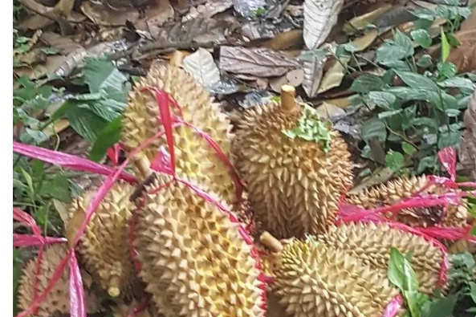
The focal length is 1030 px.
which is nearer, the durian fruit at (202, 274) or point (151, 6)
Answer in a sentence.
Between the durian fruit at (202, 274) and point (151, 6), the one closer to the camera is the durian fruit at (202, 274).
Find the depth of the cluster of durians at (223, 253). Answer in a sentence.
The camera sees the cluster of durians at (223, 253) at a depth of 134 cm.
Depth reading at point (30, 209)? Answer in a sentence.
The depth at point (30, 209) is 144 cm.
